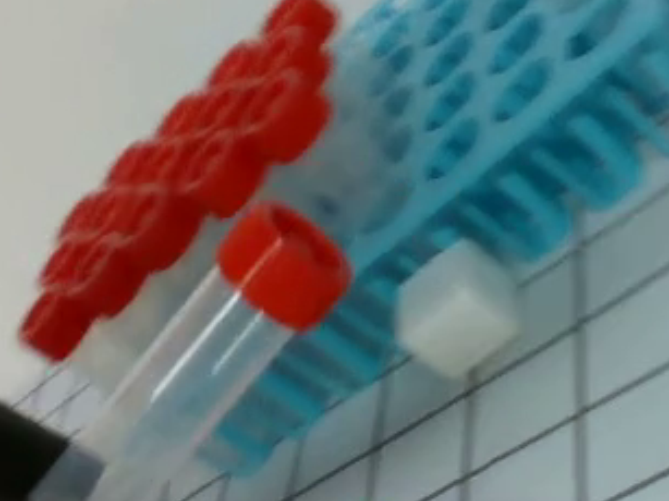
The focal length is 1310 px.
> Q: distance between the white block located at (460, 308) and the surface at (336, 194)? Answer in a sentence. It may not be in the frame, in which case answer none.
The white block located at (460, 308) and the surface at (336, 194) are 5.8 cm apart.
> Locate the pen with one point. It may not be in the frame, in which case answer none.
none
> How far does the surface at (404, 70) lie from the point of view of this shot? Answer in a sentence.
From the lens, the surface at (404, 70) is about 52.9 cm away.
